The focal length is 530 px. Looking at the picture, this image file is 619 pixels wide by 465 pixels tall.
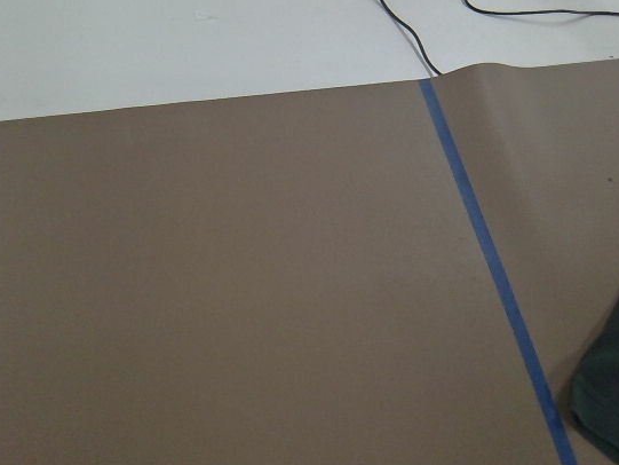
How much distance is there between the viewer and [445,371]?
0.329 metres

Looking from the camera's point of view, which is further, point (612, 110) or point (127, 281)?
point (612, 110)

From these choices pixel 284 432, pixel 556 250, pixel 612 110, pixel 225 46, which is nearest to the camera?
pixel 284 432

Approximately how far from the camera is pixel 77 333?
31.7cm

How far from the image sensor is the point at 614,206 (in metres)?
0.398

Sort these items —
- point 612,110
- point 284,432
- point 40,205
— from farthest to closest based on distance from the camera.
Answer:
1. point 612,110
2. point 40,205
3. point 284,432

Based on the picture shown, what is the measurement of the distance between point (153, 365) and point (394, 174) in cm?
21.0

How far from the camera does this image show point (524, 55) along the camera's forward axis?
1.999 feet

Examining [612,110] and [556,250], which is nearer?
[556,250]

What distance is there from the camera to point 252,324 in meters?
0.330

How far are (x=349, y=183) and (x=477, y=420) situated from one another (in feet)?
0.584

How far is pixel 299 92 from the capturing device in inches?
16.33

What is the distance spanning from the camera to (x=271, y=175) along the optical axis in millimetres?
379

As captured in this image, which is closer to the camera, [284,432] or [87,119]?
[284,432]

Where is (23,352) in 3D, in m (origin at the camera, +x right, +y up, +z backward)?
(-0.165, -0.069, -0.309)

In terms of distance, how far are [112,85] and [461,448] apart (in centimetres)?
44.6

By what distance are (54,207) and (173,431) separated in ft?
0.540

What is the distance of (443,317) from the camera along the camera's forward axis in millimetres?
345

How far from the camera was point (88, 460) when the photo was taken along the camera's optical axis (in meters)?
0.288

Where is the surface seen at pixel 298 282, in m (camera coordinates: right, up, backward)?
(-0.007, -0.032, -0.346)

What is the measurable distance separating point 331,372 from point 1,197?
0.241 metres

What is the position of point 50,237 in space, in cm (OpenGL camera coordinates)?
(-16.4, -0.3, -34.2)

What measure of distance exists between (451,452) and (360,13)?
485 mm
